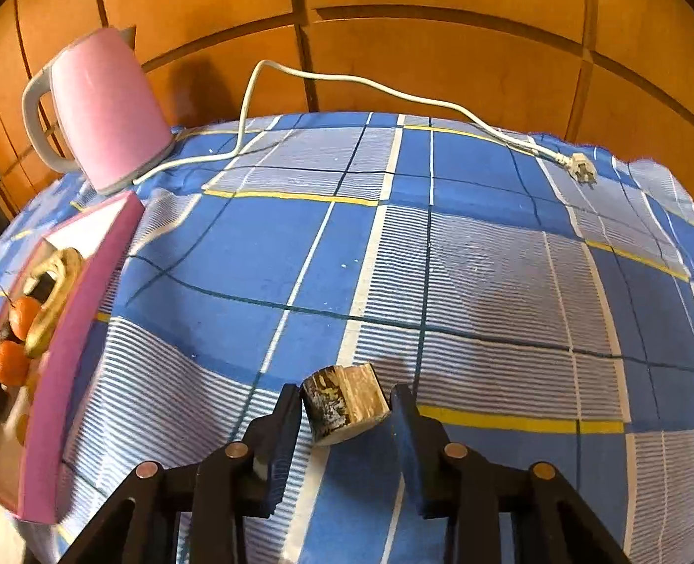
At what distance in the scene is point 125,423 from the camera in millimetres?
102

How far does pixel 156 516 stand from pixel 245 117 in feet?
1.066

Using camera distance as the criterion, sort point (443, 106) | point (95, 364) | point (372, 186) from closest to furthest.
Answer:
1. point (95, 364)
2. point (372, 186)
3. point (443, 106)

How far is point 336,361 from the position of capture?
0.148 meters

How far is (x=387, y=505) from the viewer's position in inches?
3.89

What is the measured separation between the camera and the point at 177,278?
0.189 metres

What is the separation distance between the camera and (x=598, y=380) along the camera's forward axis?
0.123 meters

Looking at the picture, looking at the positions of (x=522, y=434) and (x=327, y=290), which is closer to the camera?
(x=522, y=434)

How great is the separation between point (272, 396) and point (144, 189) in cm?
30.9

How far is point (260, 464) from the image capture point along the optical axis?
0.067 meters

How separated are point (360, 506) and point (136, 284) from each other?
0.583 ft

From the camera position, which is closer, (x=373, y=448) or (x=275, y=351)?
(x=373, y=448)

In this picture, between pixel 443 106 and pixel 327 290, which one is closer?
pixel 327 290

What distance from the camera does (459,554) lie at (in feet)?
0.124

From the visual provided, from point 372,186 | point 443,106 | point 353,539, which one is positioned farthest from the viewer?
point 443,106

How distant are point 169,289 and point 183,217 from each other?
0.088 meters

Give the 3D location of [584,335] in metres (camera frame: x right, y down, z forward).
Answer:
(0.146, 0.029, 0.143)

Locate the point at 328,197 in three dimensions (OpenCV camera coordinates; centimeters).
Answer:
(-1.4, -6.8, 24.1)

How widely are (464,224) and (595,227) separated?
0.454ft

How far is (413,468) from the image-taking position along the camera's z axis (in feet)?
0.234

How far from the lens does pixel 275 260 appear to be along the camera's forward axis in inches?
7.79

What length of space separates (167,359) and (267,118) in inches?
14.81

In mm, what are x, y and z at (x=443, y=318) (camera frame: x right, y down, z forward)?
(53, 20, 160)
